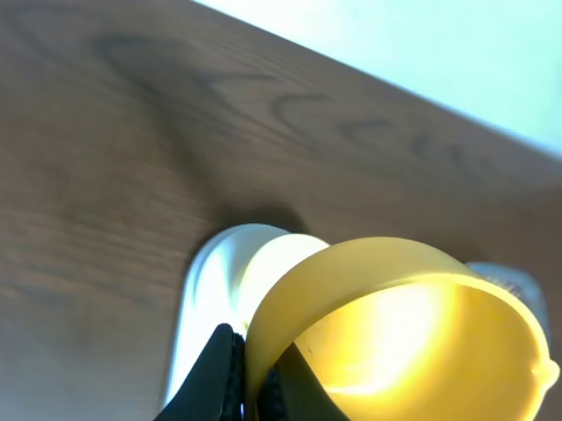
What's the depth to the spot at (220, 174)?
Roughly 40.3 cm.
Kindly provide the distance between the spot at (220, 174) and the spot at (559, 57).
Best guess: 48.4 cm.
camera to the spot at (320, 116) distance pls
It's roughly 49.5 cm from the lens.
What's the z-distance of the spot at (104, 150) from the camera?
I'd estimate 34.5 cm.
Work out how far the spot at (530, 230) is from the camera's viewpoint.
Maybe 69.8 cm.
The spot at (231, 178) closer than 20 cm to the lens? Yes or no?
no
